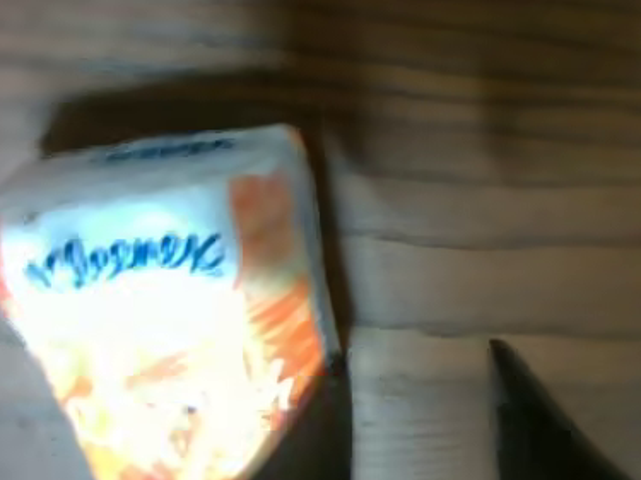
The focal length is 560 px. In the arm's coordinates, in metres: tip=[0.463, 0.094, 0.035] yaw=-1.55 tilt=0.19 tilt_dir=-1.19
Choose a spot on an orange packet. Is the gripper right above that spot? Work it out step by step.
Orange packet: at (142, 260)
Where the gripper would land: (371, 273)
Gap right in the picture ≈ -0.041 m
Gap up in the picture ≈ 0.023 m
Picture right, in the arm's axes = (cos(yaw), sin(yaw)) = (cos(-1.55), sin(-1.55)) = (0.021, -1.000)
Picture up, in the arm's axes = (-sin(yaw), cos(yaw)) = (1.000, 0.021)
Move = gap right × picture right + gap up × picture up = -0.041 × (0.021, -1.000) + 0.023 × (1.000, 0.021) = (0.022, 0.041) m
Goal = tip + move = (0.463, 0.094) + (0.022, 0.041) = (0.485, 0.135) m
Length of the move = √(0.022² + 0.041²) = 0.047 m
Lined up (within 0.02 m)? 0.047 ≥ 0.02, so no
